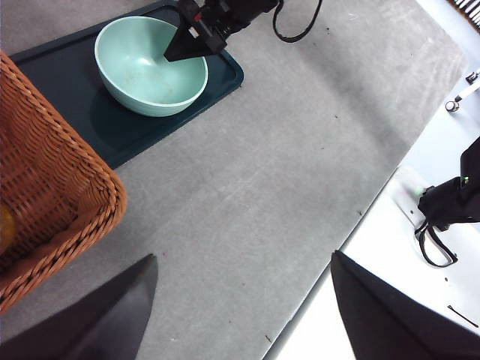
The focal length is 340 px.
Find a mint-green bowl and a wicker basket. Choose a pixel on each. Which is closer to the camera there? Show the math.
Mint-green bowl: pixel (154, 86), depth ≈ 42.5 cm
Wicker basket: pixel (65, 198), depth ≈ 32.7 cm
Compare the depths: 32.7 < 42.5
Closer: wicker basket
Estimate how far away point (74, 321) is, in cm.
7.9
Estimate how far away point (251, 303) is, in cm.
36.8
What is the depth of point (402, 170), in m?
0.553
